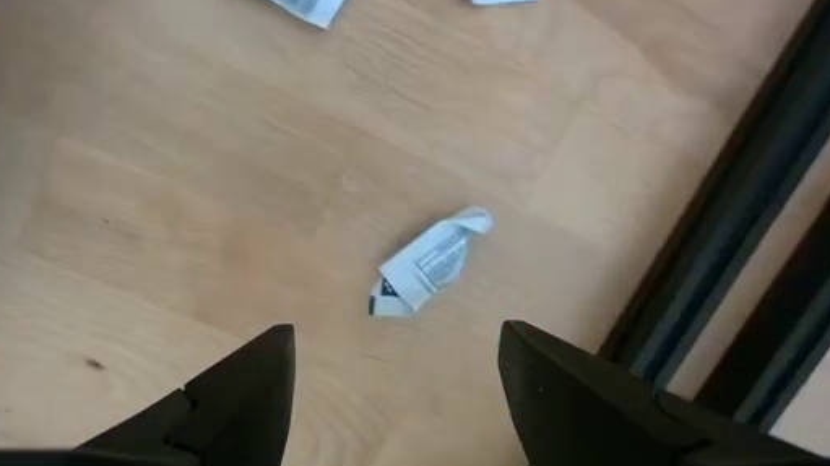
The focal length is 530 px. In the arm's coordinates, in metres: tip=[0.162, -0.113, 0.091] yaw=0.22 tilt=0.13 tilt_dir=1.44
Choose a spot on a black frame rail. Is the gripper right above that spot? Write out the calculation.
Black frame rail: pixel (749, 234)
Where the gripper would land: (359, 242)
Error right in the image ≈ 0.150 m
Error up in the image ≈ 0.004 m
Image right, in the arm's axes = (cos(yaw), sin(yaw)) = (cos(0.22), sin(0.22)) = (0.976, 0.218)
Image up, in the arm's axes = (-sin(yaw), cos(yaw)) = (-0.218, 0.976)
Move = error right × image right + error up × image up = 0.150 × (0.976, 0.218) + 0.004 × (-0.218, 0.976) = (0.146, 0.037) m
Goal = tip + move = (0.162, -0.113) + (0.146, 0.037) = (0.308, -0.076) m
Distance to move = √(0.146² + 0.037²) = 0.151 m
Lined up (within 0.02 m)? 0.151 ≥ 0.02, so no
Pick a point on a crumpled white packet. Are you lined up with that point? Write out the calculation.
Crumpled white packet: pixel (427, 263)
Where the gripper would land: (359, 242)
Error right in the image ≈ 0.028 m
Error up in the image ≈ -0.009 m
Image right, in the arm's axes = (cos(yaw), sin(yaw)) = (cos(0.22), sin(0.22)) = (0.976, 0.218)
Image up, in the arm's axes = (-sin(yaw), cos(yaw)) = (-0.218, 0.976)
Move = error right × image right + error up × image up = 0.028 × (0.976, 0.218) + (-0.009) × (-0.218, 0.976) = (0.029, -0.003) m
Goal = tip + move = (0.162, -0.113) + (0.029, -0.003) = (0.191, -0.116) m
Distance to move = √(0.029² + (-0.003)²) = 0.029 m
Lined up (within 0.02 m)? 0.029 ≥ 0.02, so no
